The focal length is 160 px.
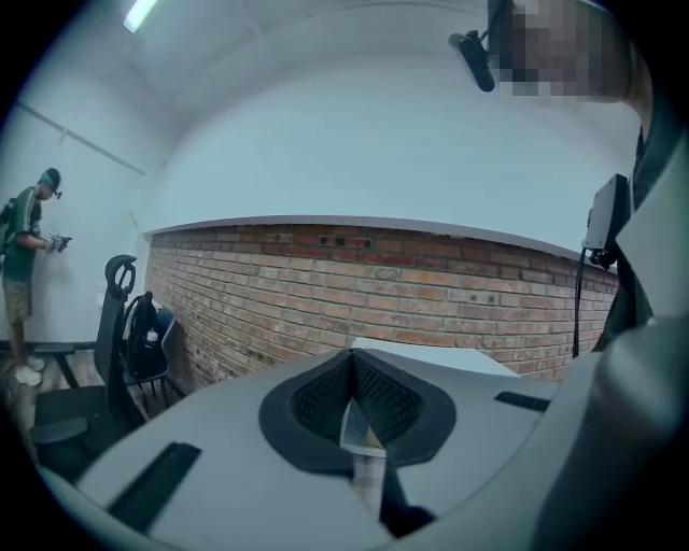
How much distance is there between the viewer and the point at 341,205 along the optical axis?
55.4 centimetres

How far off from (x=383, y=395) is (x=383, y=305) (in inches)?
21.73

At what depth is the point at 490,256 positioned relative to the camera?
540mm

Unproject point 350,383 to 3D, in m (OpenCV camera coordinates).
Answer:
(0.003, 0.075, 0.098)

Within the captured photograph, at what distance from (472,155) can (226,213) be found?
114.7 centimetres

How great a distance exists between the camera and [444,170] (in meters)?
0.50

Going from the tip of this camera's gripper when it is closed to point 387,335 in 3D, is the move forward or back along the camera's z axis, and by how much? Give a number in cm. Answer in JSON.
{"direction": "forward", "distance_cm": 47.9}

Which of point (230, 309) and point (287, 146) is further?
point (230, 309)

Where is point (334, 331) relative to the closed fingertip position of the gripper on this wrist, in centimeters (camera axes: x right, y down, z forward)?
(-5.4, 18.3, 52.1)

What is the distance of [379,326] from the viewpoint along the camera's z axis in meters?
0.60

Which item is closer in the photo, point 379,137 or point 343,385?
point 343,385

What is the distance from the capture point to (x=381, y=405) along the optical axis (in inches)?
2.93

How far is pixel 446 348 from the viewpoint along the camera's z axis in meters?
0.53

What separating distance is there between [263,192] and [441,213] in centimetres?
73.1

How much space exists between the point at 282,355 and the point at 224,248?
69.3 cm

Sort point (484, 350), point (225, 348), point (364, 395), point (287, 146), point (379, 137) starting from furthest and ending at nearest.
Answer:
point (225, 348), point (287, 146), point (379, 137), point (484, 350), point (364, 395)

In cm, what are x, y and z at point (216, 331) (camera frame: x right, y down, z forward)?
(-73.3, 33.4, 75.5)

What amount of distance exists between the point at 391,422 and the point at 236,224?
944 millimetres

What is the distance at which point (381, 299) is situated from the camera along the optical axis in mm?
613

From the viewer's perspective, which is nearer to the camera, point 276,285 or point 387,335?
point 387,335

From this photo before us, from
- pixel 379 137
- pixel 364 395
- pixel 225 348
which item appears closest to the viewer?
pixel 364 395

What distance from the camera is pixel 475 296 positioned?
0.54m

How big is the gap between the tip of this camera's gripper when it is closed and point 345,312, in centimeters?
53.4

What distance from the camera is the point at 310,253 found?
2.296 feet

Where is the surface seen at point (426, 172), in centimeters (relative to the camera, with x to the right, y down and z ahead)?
(30.1, -37.4, 50.9)

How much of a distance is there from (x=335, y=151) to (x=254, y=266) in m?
0.66

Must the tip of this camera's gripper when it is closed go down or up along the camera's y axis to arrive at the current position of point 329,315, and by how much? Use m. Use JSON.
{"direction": "down", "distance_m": 0.119}
